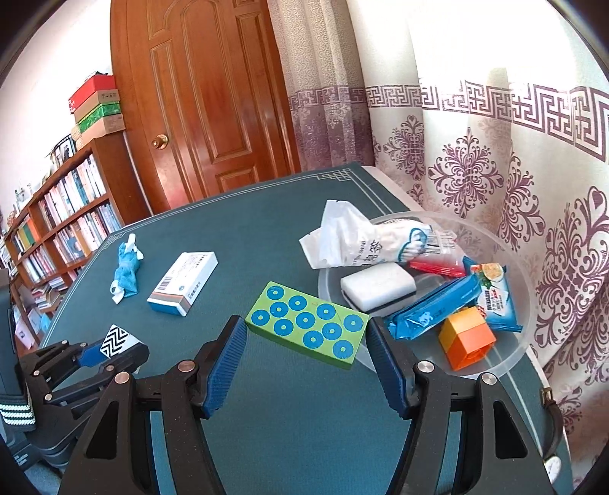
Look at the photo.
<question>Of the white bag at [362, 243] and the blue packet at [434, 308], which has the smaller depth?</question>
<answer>The blue packet is nearer the lens.</answer>
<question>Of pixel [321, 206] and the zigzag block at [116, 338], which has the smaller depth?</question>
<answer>The zigzag block at [116, 338] is nearer the lens.</answer>
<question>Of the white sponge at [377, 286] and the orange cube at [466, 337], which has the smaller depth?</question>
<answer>The orange cube is nearer the lens.</answer>
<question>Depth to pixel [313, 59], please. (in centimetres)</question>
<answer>Somewhere near 44.1 cm.</answer>
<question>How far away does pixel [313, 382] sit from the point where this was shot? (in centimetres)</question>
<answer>Maybe 17.3 cm.</answer>
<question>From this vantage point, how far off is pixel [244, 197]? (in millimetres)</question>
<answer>Its depth is about 503 mm.</answer>
